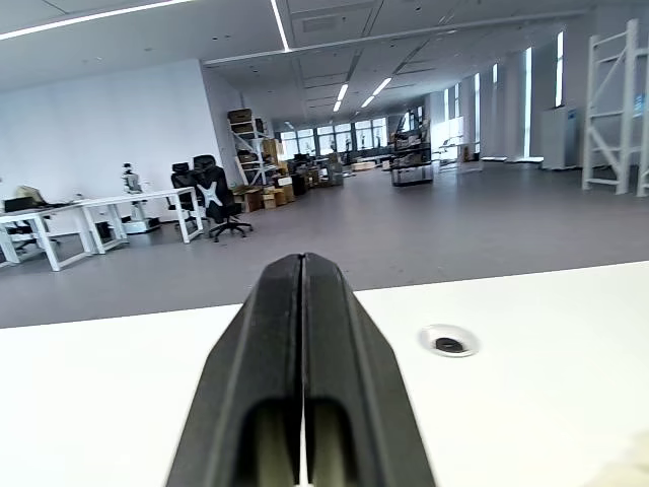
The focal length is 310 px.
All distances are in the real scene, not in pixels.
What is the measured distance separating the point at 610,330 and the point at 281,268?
43.2 centimetres

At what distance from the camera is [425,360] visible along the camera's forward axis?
33.3 centimetres

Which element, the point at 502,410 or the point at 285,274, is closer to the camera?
the point at 285,274

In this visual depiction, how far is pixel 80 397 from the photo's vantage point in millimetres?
346

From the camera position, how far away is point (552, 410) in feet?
0.83

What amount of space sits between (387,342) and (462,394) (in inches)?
10.57

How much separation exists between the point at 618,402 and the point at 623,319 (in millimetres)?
159

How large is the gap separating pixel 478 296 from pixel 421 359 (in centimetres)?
17.2

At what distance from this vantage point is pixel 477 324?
386 millimetres

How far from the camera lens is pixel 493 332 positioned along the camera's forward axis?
367 mm

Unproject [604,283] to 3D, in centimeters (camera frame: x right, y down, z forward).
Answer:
(40.2, 3.7, 43.9)

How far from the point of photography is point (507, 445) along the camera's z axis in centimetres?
23.0

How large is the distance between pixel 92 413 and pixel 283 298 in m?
0.37

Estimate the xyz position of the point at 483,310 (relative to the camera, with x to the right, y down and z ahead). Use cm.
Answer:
(21.3, 7.1, 41.1)

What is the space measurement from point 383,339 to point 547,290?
486 mm

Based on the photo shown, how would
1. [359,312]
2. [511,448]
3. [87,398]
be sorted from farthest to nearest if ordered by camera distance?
1. [87,398]
2. [511,448]
3. [359,312]

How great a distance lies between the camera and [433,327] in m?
0.39

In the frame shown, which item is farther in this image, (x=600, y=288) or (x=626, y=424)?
(x=600, y=288)

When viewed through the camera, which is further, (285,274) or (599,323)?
(599,323)

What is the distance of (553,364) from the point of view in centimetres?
30.6

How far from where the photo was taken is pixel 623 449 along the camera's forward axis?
0.21 m

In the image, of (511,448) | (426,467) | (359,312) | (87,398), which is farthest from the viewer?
(87,398)

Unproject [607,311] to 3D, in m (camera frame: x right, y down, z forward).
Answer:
(0.348, 0.067, 0.375)
